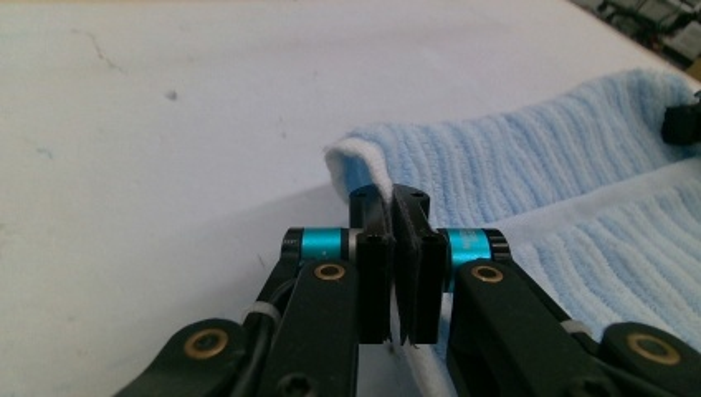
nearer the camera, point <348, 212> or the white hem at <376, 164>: white hem at <376, 164>
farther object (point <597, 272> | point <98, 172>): point <597, 272>
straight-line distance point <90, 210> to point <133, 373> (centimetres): 6.3
